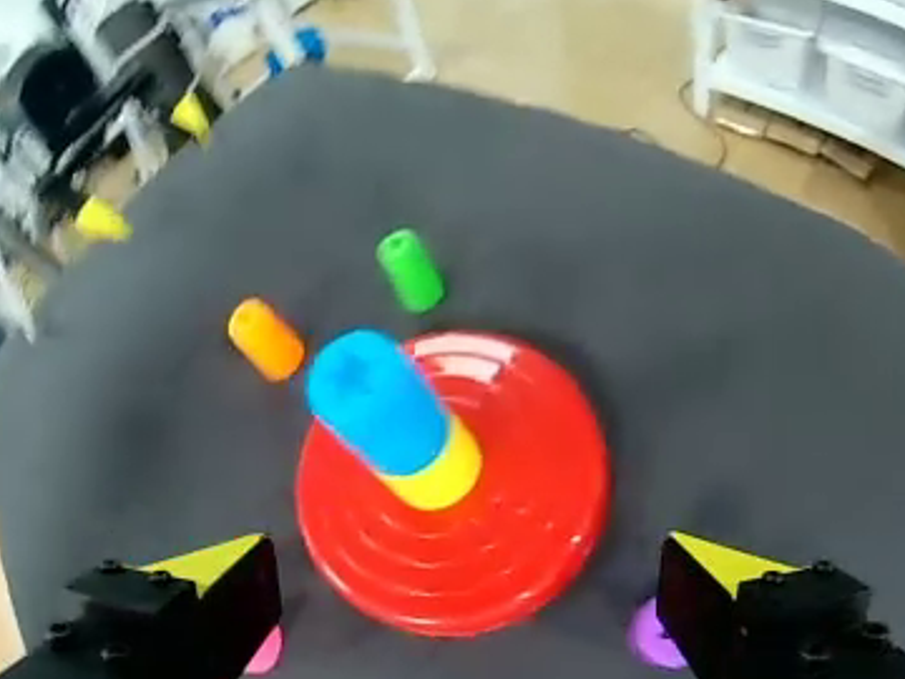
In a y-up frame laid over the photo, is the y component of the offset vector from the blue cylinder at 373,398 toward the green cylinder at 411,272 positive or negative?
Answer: Positive.
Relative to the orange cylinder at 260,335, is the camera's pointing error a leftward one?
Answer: No.
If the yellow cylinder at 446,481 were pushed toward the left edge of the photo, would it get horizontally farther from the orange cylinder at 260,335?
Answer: No.
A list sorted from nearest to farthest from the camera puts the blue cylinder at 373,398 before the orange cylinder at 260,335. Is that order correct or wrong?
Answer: Correct.
